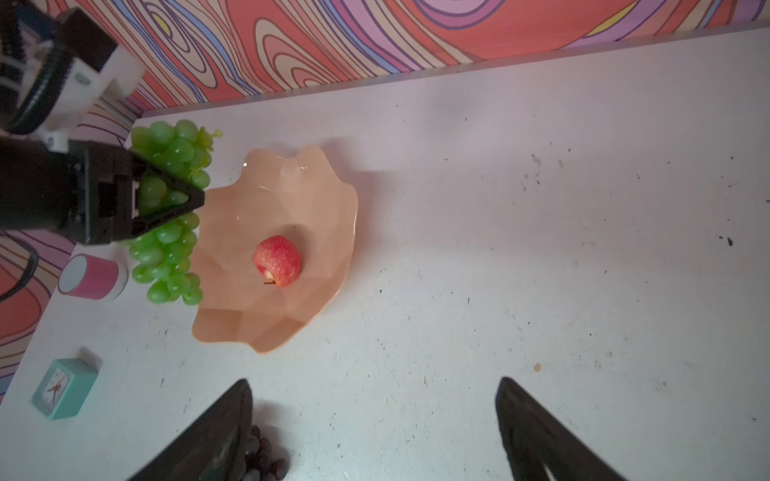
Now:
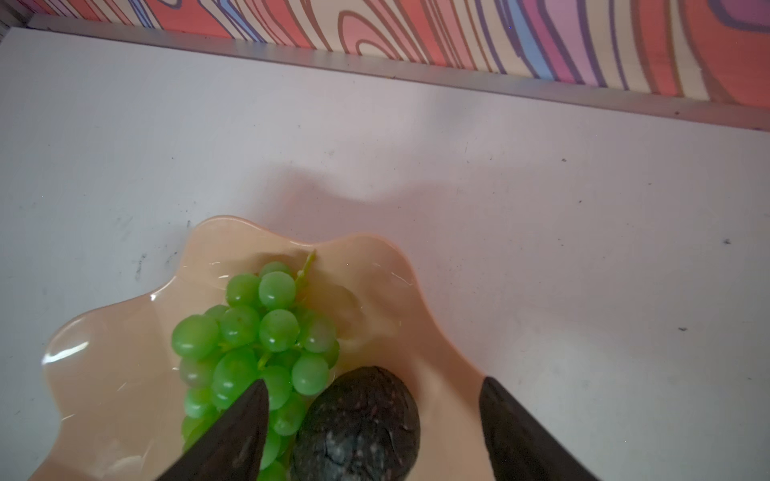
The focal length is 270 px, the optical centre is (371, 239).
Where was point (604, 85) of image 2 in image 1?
[424, 69]
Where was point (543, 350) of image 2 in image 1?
[388, 185]
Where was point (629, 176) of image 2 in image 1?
[426, 105]
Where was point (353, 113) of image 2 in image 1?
[302, 112]
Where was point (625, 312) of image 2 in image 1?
[423, 160]
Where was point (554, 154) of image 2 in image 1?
[393, 105]
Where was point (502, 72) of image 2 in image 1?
[375, 76]
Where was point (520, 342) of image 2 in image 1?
[378, 184]
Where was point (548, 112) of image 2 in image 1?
[391, 87]
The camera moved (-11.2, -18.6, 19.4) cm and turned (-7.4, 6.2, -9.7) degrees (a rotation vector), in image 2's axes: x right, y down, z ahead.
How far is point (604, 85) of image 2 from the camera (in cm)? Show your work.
In image 1: (424, 69)
Lens distortion: small, but non-square pixels can throw off triangulation
Depth: about 23.5 cm
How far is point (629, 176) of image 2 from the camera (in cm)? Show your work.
In image 1: (426, 105)
Lens distortion: small, but non-square pixels can throw off triangulation
Depth: about 19.6 cm
